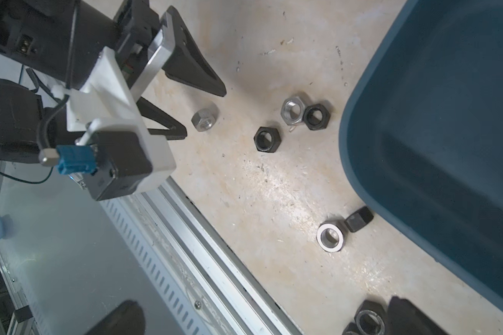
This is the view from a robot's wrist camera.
forward reach from the fingertips to the box @ (501, 111) - 0.109 m
gripper-frame vertical shift to the box @ (501, 111) - up: 0.036 m
gripper lateral delta to the box @ (501, 111) - right: 0.159 m
